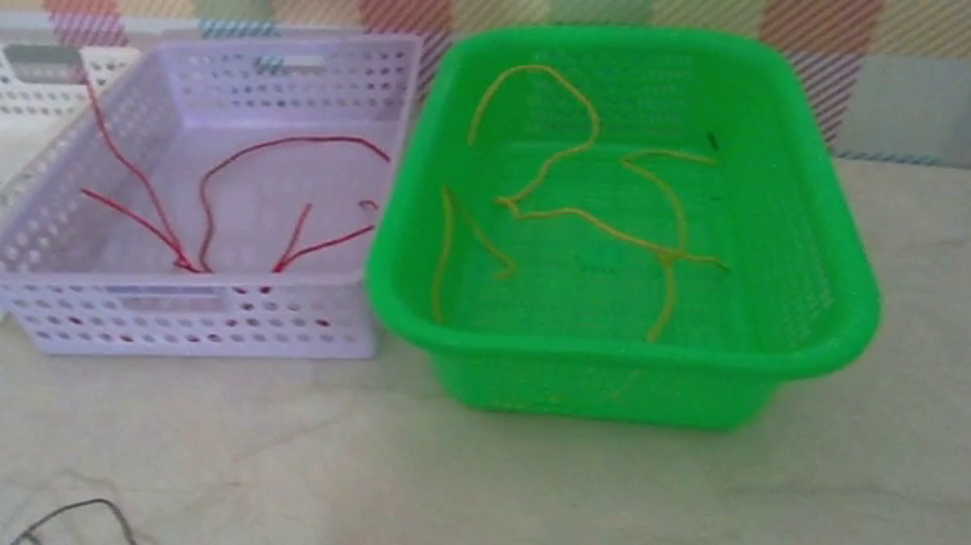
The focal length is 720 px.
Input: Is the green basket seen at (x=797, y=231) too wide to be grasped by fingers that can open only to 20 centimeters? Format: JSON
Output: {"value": true}
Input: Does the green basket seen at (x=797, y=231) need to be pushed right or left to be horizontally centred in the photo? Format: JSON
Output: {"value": "left"}
